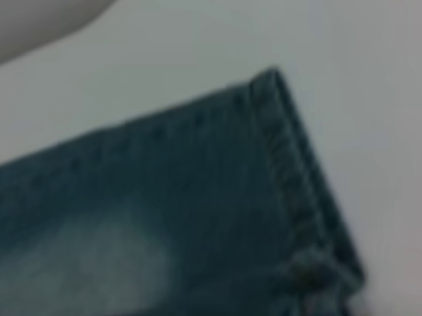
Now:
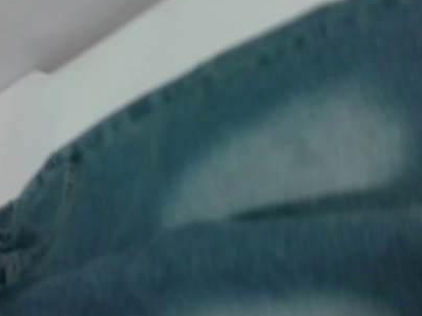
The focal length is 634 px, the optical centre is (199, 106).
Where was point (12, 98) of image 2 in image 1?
out of view
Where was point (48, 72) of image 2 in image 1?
out of view
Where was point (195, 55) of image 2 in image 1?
out of view
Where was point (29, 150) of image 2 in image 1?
out of view
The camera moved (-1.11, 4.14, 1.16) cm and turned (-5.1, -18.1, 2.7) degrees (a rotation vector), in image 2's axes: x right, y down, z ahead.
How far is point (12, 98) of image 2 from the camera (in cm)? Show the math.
In image 1: out of view, so can't triangulate
Estimated depth ≈ 72.2 cm
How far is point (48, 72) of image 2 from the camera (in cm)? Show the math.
In image 1: out of view, so can't triangulate
Estimated depth ≈ 68.8 cm
